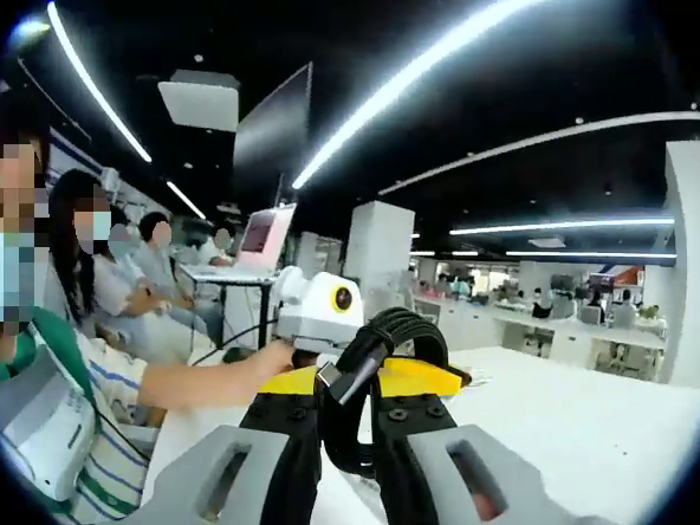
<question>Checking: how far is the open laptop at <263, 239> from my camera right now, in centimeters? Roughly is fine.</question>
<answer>85 centimeters.</answer>
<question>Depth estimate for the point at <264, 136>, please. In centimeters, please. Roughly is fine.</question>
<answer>Approximately 80 centimeters.</answer>
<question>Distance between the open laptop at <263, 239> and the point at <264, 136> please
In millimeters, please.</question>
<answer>Straight line: 383 millimeters.</answer>
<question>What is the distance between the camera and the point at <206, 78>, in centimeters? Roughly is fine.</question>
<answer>It's 174 centimeters away.</answer>
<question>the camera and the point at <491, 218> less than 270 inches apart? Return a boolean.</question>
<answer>True</answer>
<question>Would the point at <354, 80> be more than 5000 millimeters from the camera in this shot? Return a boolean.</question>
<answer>False</answer>
